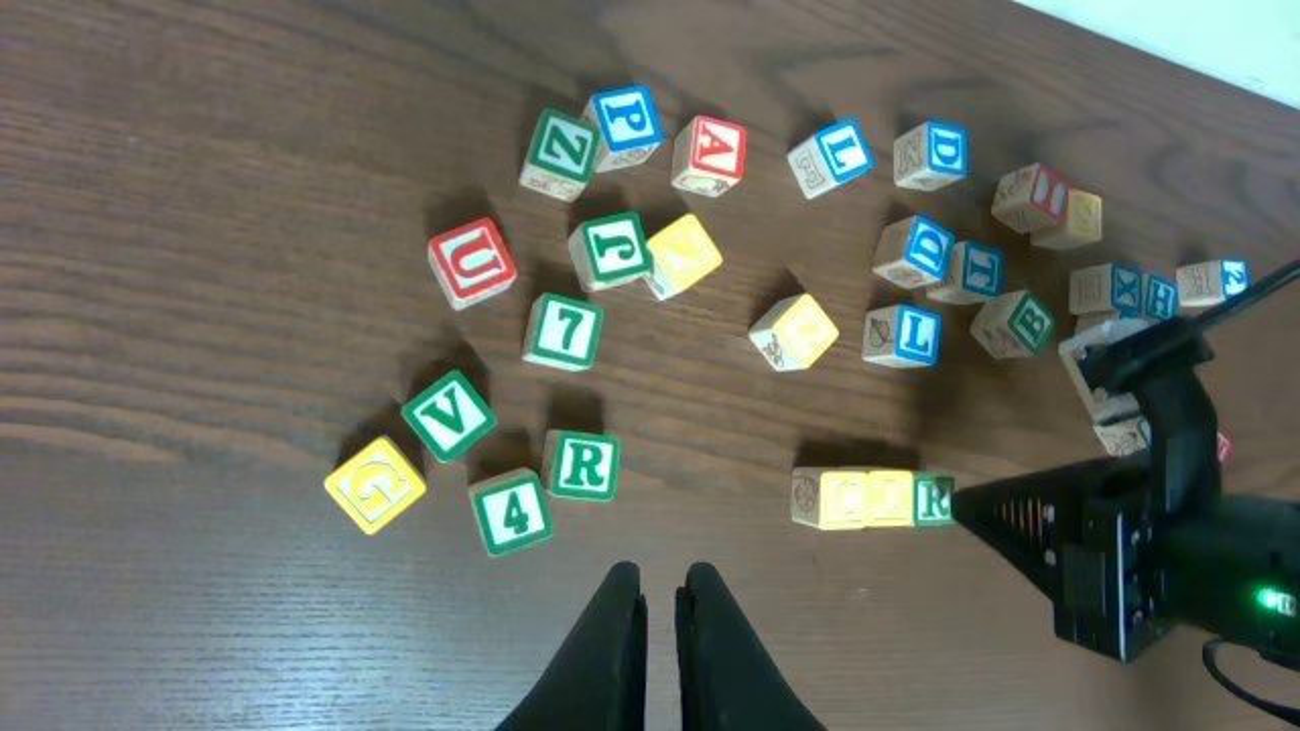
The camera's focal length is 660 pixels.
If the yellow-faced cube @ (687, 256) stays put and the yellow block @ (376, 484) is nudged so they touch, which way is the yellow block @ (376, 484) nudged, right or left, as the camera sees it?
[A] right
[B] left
A
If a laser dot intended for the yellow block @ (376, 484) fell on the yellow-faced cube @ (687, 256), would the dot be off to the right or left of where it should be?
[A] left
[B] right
B
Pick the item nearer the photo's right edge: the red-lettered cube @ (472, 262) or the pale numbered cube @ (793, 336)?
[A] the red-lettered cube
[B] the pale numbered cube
B
